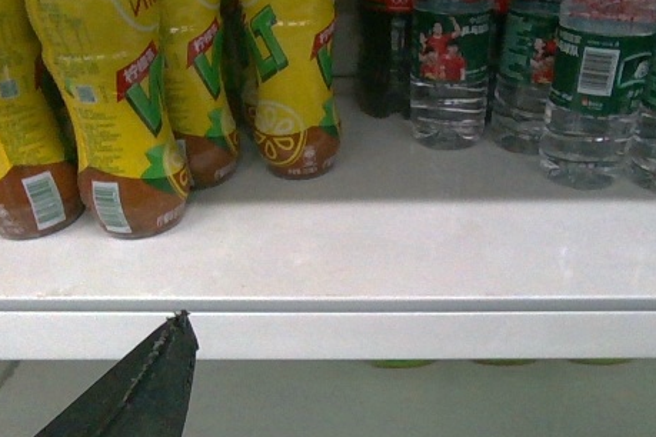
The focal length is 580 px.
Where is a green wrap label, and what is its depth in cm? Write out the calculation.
Position in the image: (599, 69)
Edge pixels: (555, 69), (645, 78)
Size in pixels = sqrt((645 - 555)**2 + (78 - 69)**2) = 90 px
Actual size ~ 5.9 cm
Distance = focal length * actual size / size in pixels = 580 * 5.9 / 90 = 38.0 cm
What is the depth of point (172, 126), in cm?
39.8
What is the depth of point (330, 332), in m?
0.322
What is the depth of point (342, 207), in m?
0.410
